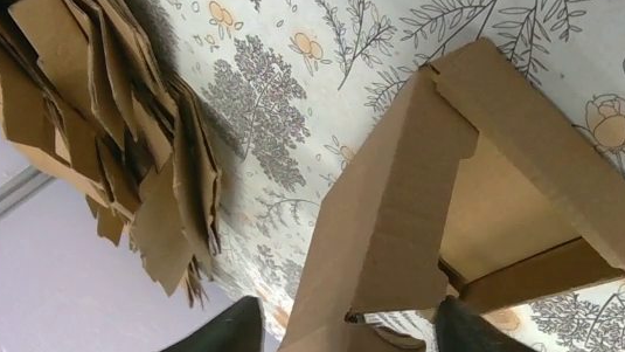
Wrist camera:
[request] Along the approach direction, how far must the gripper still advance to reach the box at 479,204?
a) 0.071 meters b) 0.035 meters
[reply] a
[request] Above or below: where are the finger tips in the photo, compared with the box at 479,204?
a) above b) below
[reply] b
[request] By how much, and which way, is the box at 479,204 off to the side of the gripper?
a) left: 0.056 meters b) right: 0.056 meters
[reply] b
